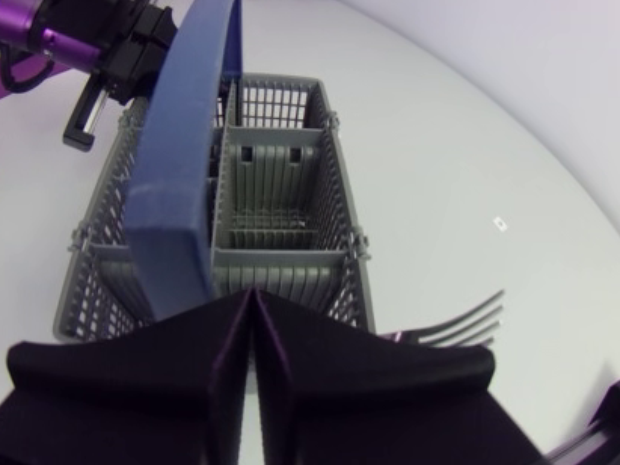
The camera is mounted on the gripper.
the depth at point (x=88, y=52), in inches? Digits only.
6.4
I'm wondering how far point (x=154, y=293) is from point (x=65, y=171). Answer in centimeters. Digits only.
34.6
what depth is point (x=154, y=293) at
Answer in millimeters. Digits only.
83
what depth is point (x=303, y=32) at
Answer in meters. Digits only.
0.593
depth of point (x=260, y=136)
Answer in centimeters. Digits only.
24.2
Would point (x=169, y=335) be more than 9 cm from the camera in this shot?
No
